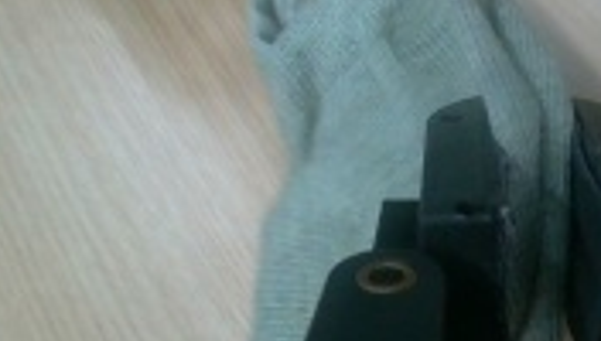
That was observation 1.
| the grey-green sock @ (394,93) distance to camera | 11.5 centimetres |
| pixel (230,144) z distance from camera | 16.2 centimetres |
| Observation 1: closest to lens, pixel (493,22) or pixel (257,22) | pixel (493,22) |
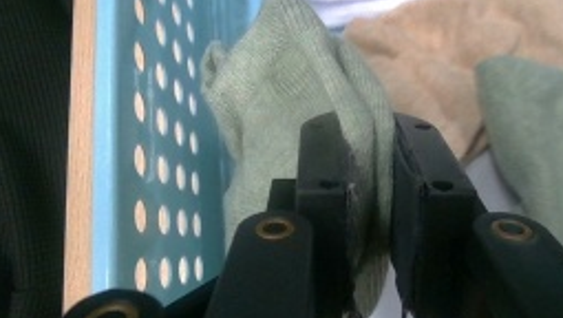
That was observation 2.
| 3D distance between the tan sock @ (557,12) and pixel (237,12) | 13.2 centimetres |
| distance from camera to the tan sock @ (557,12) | 17.8 centimetres |
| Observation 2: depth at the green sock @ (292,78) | 11.7 centimetres |
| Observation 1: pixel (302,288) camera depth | 12.2 centimetres |
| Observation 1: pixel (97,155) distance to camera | 17.2 centimetres |
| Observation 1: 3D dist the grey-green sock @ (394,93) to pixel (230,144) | 5.5 centimetres |
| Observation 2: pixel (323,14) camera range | 19.9 centimetres |
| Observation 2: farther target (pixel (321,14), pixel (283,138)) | pixel (321,14) |
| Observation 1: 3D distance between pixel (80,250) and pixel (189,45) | 4.9 centimetres |
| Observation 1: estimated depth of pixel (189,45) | 17.2 centimetres |
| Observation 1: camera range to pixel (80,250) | 16.7 centimetres |
